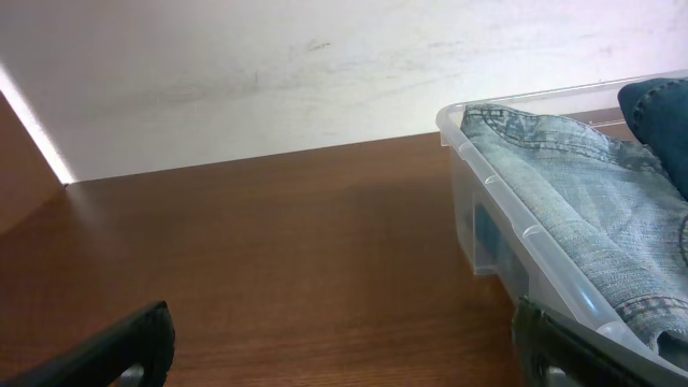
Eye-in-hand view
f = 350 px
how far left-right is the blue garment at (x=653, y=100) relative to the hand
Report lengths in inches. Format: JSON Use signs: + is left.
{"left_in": -9.7}
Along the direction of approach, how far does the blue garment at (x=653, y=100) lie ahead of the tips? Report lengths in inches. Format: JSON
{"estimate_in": 8.3}
